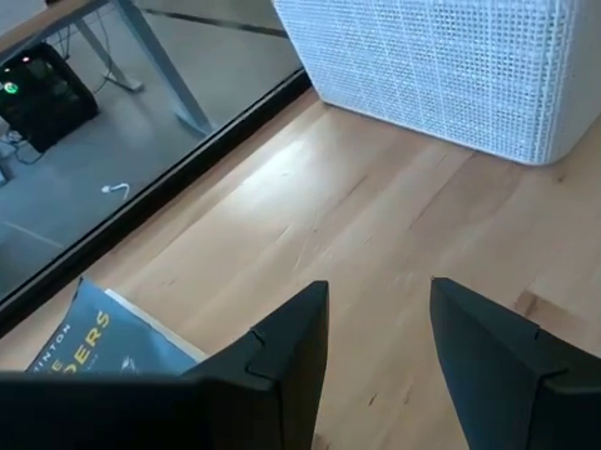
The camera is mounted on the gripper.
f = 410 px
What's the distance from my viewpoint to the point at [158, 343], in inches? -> 10.8 inches
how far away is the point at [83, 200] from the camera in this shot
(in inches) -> 87.8 inches
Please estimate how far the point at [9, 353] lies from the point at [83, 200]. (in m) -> 2.079 metres
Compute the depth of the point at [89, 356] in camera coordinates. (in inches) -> 11.8 inches
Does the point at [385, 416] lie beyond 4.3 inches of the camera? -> Yes
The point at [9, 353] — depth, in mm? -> 365 millimetres
